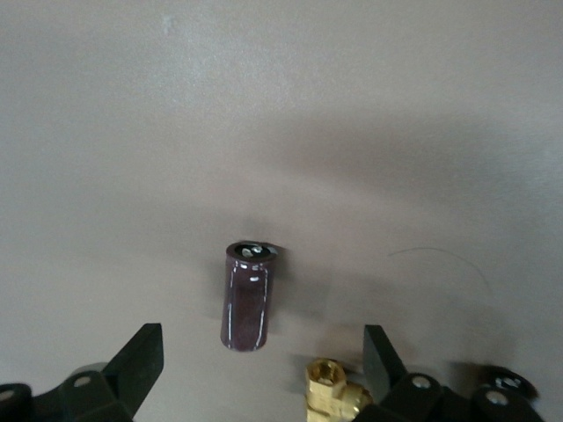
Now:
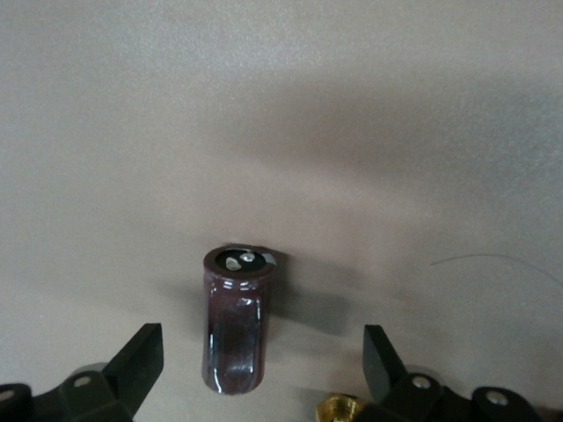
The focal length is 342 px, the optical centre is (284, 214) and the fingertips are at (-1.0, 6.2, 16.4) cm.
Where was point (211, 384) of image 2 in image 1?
[228, 343]
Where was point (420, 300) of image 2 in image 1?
[381, 282]
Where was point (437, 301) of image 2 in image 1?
[393, 283]
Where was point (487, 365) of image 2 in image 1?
[431, 331]
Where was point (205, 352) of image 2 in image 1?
[224, 318]
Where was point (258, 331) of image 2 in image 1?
[264, 303]
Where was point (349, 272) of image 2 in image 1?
[330, 261]
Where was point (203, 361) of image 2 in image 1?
[222, 325]
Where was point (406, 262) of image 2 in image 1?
[371, 253]
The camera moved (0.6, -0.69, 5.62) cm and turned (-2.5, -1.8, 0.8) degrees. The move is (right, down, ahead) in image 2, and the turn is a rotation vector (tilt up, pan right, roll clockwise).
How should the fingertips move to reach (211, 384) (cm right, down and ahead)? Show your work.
In image 1: (228, 343)
Lens distortion: small
With the camera's turn undone = (228, 343) rotated by (2.5, 1.8, -0.8) degrees = (241, 326)
Shift in y = 326 - 384 = -58 px
Pixels from centre = 326 - 214 = 112 px
Depth = (focal length · move down - pixels from centre · move ahead) / shift = (342 · (-0.69) - 112 · 5.62) / (-58) = (-235.98 - 629.44) / (-58) = -865.42 / (-58) = 14.9 cm
Right of the camera = (x - centre x) · depth / focal length = (211 - 284) · 14.9 / 342 = -3.2 cm
Down from the camera = (y - centre y) · depth / focal length = (384 - 214) · 14.9 / 342 = 7.4 cm
Offset = (right, down, depth) - fingertips = (-3.2, 7.4, 14.9) - (-1.0, 6.2, 16.4) = (-2.2, 1.2, -1.5) cm
Would the fingertips close on that exact spot? maybe
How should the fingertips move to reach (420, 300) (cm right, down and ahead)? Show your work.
In image 1: (381, 282)
Lens distortion: small
With the camera's turn undone = (381, 282) rotated by (2.5, 1.8, -0.8) degrees = (393, 266)
Shift in y = 266 - 300 = -34 px
Pixels from centre = 266 - 214 = 52 px
Depth = (focal length · move down - pixels from centre · move ahead) / shift = (342 · (-0.69) - 52 · 5.62) / (-34) = (-235.98 - 292.24) / (-34) = -528.22 / (-34) = 15.5 cm
Right of the camera = (x - centre x) · depth / focal length = (420 - 284) · 15.5 / 342 = 6.2 cm
Down from the camera = (y - centre y) · depth / focal length = (300 - 214) · 15.5 / 342 = 3.9 cm
Offset = (right, down, depth) - fingertips = (6.2, 3.9, 15.5) - (-1.0, 6.2, 16.4) = (7.2, -2.3, -0.9) cm
Would the fingertips close on that exact spot? no
